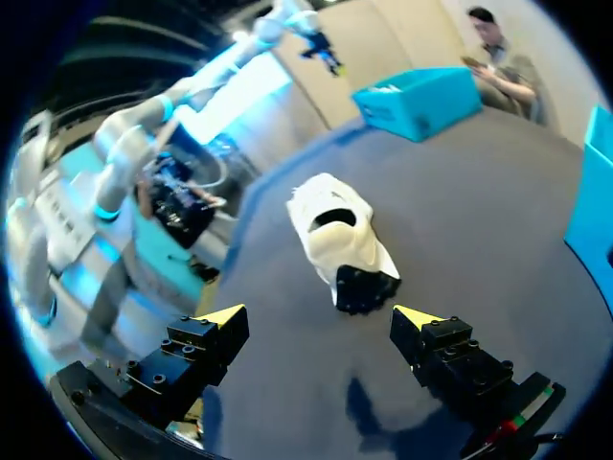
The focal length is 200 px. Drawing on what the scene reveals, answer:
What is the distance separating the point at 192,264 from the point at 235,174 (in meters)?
1.27

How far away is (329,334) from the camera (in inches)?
9.55

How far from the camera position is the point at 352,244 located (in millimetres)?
195

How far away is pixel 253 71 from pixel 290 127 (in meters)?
0.74

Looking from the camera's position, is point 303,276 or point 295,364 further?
point 303,276

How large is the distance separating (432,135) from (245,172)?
2162 mm

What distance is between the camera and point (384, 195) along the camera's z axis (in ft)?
1.21

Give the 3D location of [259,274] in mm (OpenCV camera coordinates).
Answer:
(-133, 84, 421)

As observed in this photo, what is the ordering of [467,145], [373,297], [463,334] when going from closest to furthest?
[463,334] → [373,297] → [467,145]

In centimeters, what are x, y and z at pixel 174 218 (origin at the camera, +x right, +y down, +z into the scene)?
(-96.1, -11.8, 107.9)

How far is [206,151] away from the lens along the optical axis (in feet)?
6.26

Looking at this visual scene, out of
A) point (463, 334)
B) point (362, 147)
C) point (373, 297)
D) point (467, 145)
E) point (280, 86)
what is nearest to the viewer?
point (463, 334)

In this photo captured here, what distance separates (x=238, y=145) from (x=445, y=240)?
2351mm

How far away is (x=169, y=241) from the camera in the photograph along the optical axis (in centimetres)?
207.6

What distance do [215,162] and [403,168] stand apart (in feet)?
7.36

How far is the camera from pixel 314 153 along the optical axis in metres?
0.78

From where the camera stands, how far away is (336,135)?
2.649ft

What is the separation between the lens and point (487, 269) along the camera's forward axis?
0.18 meters

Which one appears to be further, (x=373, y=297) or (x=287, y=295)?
(x=287, y=295)

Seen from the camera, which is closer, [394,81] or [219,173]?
[394,81]

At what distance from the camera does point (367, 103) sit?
0.55 m

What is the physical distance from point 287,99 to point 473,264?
2.05 metres

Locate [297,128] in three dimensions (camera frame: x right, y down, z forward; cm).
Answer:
(-23.6, -110.9, 187.5)
